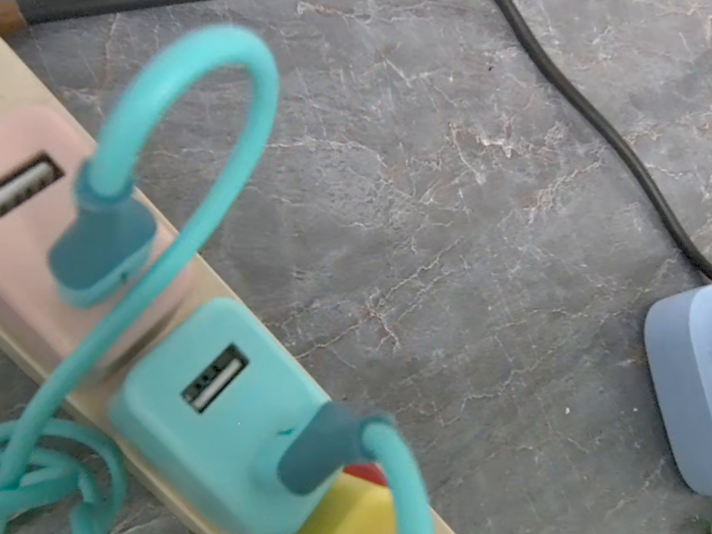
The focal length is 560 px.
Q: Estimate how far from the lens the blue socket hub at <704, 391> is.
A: 9.6 in
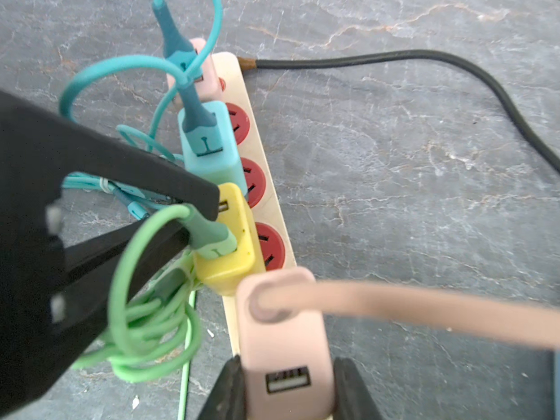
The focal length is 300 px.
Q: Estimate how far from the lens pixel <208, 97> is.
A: 6.3 in
